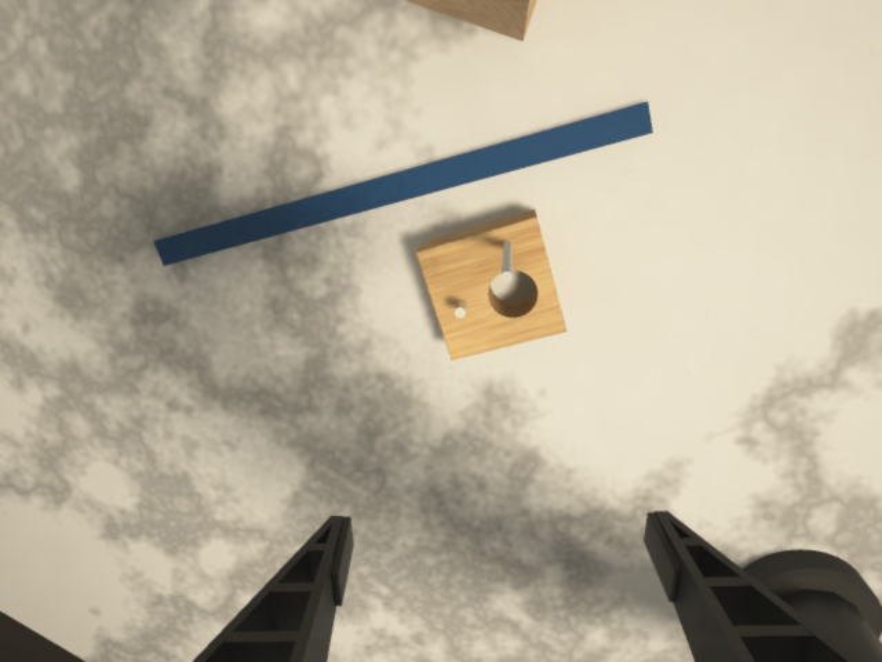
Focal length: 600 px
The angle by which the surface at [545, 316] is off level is 0°.
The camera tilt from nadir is 21°.
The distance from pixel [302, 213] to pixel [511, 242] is 12.0 cm.
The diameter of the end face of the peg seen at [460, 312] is 0.5 cm.
